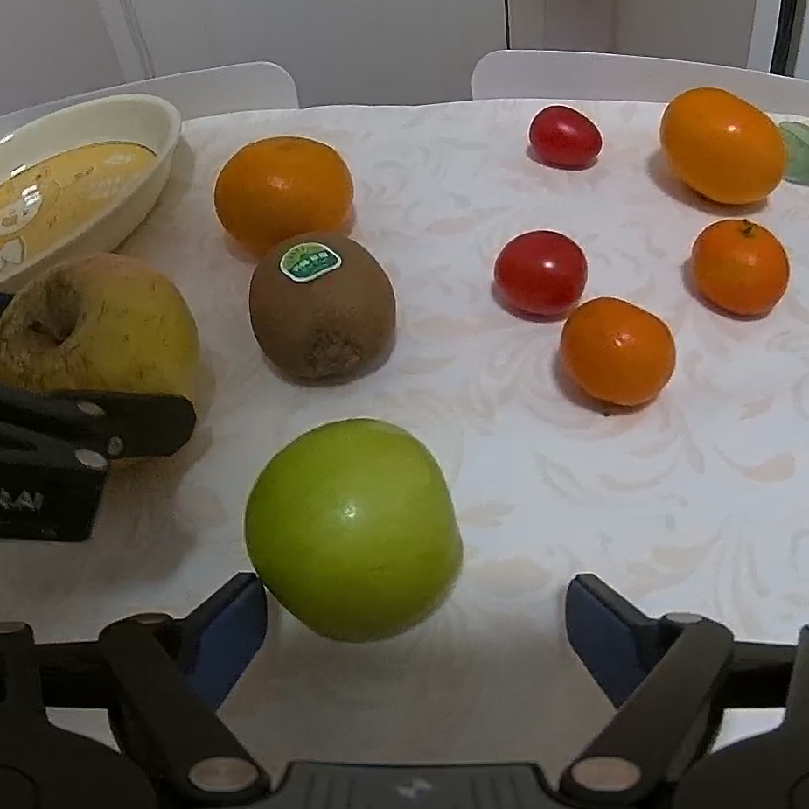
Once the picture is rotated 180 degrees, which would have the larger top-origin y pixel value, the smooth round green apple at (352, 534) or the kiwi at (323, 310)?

The kiwi.

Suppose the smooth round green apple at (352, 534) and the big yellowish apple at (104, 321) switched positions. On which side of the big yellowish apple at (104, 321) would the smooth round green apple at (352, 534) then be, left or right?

Left.

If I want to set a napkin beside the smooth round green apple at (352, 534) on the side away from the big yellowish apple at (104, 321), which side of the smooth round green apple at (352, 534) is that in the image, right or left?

Right.

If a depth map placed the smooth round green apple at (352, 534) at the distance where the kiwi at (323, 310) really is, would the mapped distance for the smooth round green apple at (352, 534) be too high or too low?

Too high.

